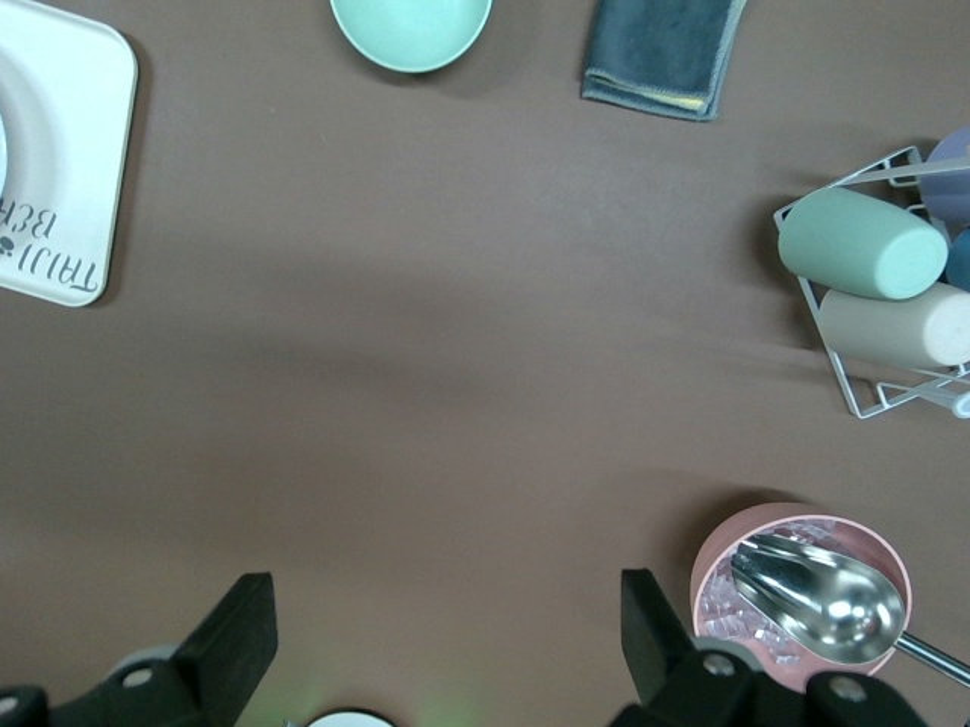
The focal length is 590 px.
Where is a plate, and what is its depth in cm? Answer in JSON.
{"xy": [409, 37], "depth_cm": 51.7}
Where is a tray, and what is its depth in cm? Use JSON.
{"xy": [68, 67], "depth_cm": 53.9}
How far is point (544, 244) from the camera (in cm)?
56.2
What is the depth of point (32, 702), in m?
0.10
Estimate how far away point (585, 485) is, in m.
0.61
